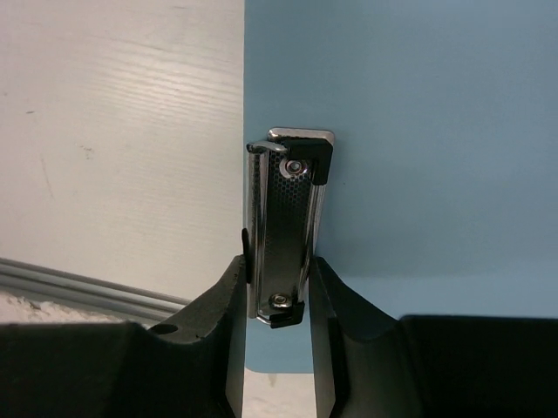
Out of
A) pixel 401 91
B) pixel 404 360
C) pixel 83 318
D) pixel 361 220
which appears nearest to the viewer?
pixel 404 360

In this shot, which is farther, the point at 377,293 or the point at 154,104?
the point at 154,104

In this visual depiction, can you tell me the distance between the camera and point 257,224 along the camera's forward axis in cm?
12.6

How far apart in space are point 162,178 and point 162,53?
7.4cm

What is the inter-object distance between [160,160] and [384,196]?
0.14 m

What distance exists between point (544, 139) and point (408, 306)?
0.09m

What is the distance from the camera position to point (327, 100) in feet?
0.35

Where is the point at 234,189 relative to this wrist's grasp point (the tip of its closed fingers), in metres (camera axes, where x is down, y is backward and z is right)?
(-0.037, -0.062, -0.028)

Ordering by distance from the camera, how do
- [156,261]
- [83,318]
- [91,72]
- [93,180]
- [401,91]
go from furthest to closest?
[83,318] > [156,261] > [93,180] > [91,72] > [401,91]

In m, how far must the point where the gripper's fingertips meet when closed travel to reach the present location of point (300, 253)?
0.02

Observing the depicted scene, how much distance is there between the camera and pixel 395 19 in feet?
0.31

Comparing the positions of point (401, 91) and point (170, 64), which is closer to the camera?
point (401, 91)

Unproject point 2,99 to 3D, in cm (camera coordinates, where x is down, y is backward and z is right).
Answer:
(-6.8, -20.6, -17.0)

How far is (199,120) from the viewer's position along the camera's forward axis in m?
0.19

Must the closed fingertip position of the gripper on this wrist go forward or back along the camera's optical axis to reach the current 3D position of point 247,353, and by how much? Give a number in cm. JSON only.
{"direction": "forward", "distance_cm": 4.1}

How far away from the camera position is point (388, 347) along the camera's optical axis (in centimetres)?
4.3

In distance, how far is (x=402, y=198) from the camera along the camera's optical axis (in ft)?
0.42

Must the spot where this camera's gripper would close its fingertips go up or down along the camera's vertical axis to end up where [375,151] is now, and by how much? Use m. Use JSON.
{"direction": "up", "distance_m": 0.044}

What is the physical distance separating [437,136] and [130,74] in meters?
0.16

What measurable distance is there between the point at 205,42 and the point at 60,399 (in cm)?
17.4

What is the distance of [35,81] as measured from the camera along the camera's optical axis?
0.20 m

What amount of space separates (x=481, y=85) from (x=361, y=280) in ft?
0.29

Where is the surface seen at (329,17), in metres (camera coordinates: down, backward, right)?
(-0.053, -0.093, 0.012)

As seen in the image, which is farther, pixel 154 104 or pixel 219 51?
pixel 154 104

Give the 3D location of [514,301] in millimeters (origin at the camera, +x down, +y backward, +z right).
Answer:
(45, -168, 115)

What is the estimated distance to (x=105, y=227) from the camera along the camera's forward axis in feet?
0.81

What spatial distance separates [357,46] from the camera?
9.7 centimetres
